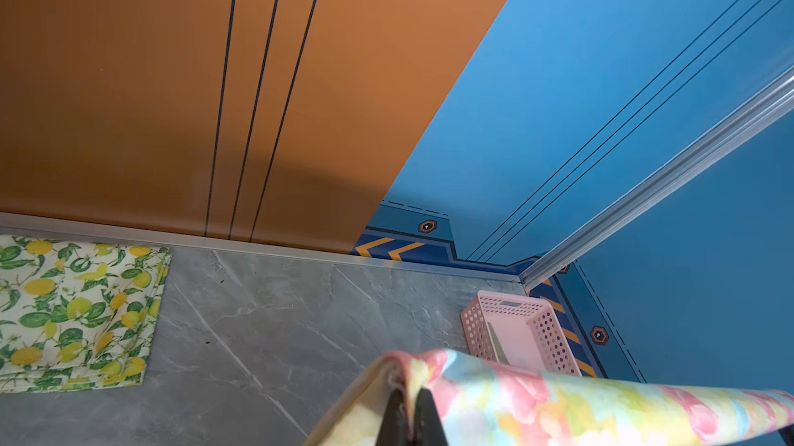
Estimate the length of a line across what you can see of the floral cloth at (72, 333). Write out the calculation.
Physical size ≈ 17.7 cm
Edges: (72, 242), (72, 389)
Size in pixels = 389 - 242 = 147 px
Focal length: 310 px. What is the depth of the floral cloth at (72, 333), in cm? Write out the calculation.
Depth = focal length × physical size / size in pixels = 310 × 17.7 / 147 = 37.3 cm
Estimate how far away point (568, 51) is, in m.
0.446
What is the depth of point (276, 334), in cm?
51.4
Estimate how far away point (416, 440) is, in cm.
7.3
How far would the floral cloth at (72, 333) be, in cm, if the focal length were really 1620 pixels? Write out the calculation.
Depth = focal length × physical size / size in pixels = 1620 × 17.7 / 147 = 195.1 cm
